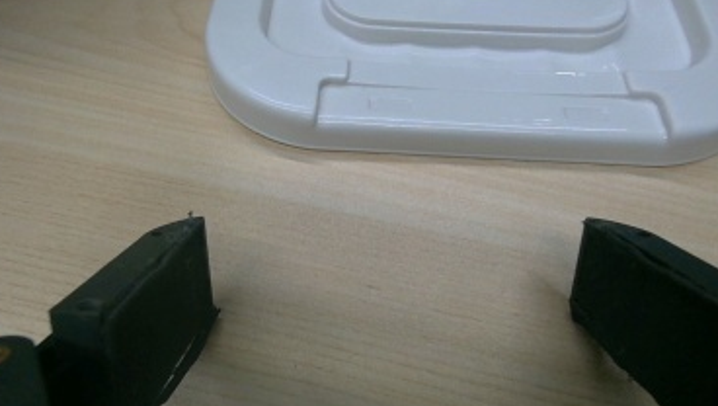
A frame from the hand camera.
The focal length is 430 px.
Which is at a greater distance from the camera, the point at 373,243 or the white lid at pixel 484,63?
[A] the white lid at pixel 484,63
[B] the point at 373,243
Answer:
A
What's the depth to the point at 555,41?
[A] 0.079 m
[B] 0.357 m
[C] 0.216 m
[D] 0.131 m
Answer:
D
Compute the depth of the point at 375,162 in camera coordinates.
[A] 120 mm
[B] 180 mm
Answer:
A
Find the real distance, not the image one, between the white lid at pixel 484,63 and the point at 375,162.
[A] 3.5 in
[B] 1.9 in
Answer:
B
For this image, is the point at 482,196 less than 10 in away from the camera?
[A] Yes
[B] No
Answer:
A
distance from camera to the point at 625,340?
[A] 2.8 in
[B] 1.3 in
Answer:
A
